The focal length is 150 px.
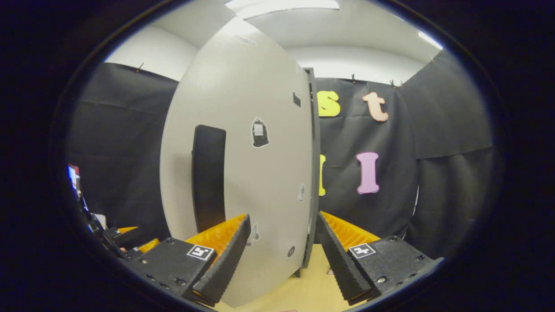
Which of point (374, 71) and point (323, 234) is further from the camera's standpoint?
point (374, 71)

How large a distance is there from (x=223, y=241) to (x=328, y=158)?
83.5 cm

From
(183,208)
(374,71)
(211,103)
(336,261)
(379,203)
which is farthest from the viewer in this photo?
(374,71)

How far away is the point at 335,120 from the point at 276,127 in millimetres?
748

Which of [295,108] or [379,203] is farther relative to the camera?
[379,203]

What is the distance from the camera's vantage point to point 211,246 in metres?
0.077

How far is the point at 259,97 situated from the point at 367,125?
86.1 centimetres

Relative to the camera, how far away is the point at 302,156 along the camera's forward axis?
35.0 cm

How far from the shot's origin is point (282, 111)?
294 mm

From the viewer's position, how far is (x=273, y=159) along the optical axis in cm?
26.4

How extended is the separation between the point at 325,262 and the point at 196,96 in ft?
2.814

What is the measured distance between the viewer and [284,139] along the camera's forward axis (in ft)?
0.968

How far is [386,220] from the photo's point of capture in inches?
25.29

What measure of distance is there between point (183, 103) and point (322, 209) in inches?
34.29

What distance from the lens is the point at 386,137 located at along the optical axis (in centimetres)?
73.6

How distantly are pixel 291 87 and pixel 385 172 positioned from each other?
2.678ft

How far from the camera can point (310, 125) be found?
394mm

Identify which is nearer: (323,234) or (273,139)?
(323,234)

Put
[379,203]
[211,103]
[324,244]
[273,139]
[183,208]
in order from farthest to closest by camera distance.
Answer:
[379,203]
[273,139]
[211,103]
[183,208]
[324,244]

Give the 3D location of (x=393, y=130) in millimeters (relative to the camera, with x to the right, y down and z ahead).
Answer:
(795, -209, 721)

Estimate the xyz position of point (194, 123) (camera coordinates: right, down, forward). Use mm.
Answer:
(-100, -44, 146)

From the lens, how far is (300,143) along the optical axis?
0.346m

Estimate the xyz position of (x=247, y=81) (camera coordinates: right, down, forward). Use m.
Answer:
(-0.054, -0.151, 0.217)
